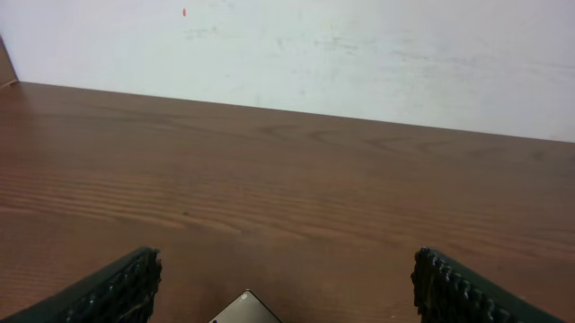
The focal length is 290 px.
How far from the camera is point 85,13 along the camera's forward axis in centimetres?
52.1

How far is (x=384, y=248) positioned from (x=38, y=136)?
51.7 centimetres

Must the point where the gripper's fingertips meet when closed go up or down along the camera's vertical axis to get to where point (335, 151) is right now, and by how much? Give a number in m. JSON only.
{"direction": "up", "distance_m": 0.052}

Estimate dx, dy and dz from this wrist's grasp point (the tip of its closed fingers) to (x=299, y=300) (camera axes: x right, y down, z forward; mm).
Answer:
(10, 91, 167)

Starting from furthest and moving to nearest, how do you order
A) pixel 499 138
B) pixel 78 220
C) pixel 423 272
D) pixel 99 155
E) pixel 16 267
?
pixel 499 138 > pixel 99 155 > pixel 78 220 > pixel 16 267 > pixel 423 272

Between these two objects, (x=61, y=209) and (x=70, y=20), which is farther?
(x=70, y=20)

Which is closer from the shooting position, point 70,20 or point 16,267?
point 16,267

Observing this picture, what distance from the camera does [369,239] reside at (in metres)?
0.335

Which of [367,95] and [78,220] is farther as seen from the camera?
[367,95]

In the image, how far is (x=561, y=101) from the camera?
1.982 ft

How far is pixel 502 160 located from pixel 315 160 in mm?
364

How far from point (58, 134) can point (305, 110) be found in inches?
17.02

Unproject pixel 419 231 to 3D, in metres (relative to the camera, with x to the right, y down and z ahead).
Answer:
(0.158, 0.085, 0.355)

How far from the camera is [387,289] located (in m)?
0.281

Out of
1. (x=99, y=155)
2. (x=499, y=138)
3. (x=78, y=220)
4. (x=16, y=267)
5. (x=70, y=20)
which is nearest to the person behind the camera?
(x=16, y=267)

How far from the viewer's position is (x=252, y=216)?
34.5 centimetres

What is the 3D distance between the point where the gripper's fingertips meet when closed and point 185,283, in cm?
20.7

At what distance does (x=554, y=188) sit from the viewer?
474 millimetres

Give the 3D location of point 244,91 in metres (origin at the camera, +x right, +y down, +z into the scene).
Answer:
(-0.092, -0.143, 0.600)

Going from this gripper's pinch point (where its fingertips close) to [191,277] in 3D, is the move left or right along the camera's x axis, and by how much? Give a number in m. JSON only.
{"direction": "left", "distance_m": 0.089}

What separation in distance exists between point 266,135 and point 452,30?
0.394 metres

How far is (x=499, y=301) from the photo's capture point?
6.3 centimetres

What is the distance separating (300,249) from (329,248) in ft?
0.105

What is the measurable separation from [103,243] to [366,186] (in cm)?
32.8

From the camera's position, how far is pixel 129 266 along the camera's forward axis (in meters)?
0.078

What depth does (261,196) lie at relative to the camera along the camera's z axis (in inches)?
14.92

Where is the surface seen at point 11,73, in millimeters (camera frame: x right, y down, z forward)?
(-559, -178, 581)
